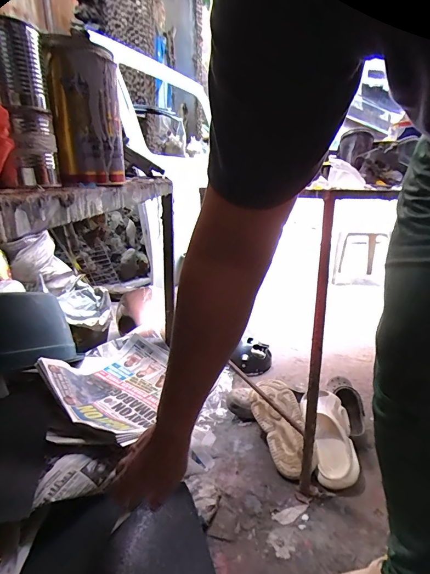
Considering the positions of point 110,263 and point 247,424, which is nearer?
point 247,424

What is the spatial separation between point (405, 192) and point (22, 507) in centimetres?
74.6

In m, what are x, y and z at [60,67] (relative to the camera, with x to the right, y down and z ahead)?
(-0.160, -0.228, 0.361)

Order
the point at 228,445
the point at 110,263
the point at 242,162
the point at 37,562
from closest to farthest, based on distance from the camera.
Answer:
the point at 242,162
the point at 37,562
the point at 228,445
the point at 110,263

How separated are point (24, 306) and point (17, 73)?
23.99 inches

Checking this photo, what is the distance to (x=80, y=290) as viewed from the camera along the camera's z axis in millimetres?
1410

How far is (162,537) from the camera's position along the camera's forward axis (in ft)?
1.813

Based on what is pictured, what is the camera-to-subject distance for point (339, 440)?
0.912m

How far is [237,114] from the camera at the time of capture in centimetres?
28.0

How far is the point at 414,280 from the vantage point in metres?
0.474

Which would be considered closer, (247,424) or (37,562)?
(37,562)

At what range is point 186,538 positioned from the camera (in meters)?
0.592

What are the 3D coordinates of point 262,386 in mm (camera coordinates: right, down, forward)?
(148, 308, 1081)

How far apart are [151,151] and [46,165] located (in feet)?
8.400

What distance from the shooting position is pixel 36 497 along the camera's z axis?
53.3 cm

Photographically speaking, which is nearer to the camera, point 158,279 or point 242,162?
point 242,162

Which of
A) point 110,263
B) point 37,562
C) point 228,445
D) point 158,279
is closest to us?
point 37,562

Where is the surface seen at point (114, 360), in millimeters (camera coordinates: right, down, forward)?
(-262, 192, 904)

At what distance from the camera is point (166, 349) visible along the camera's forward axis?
3.091 feet

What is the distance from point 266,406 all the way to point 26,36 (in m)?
0.975

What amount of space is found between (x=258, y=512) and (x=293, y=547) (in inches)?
4.24

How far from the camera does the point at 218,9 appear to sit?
9.65 inches

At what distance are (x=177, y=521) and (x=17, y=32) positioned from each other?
69.6 centimetres
